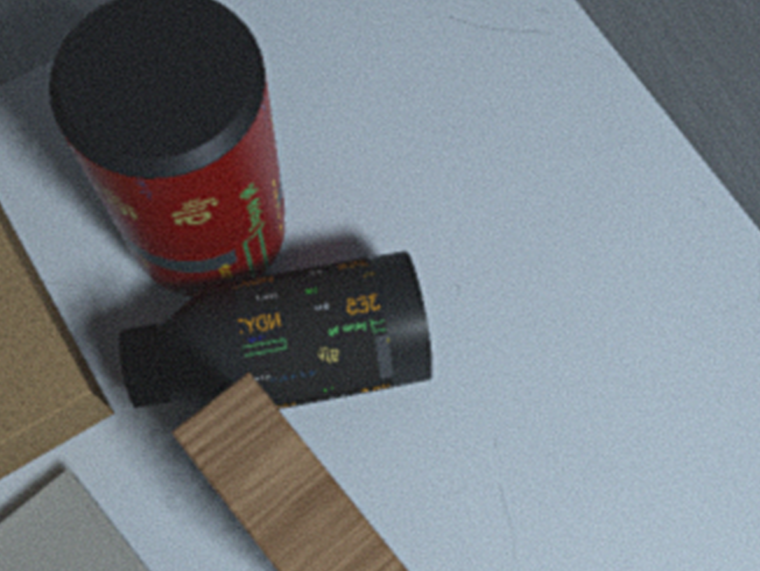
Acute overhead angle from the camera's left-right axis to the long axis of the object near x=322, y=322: 12°
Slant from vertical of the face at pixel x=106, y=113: 90°
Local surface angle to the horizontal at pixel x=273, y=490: 0°
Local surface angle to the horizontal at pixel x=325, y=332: 16°
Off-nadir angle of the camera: 19°
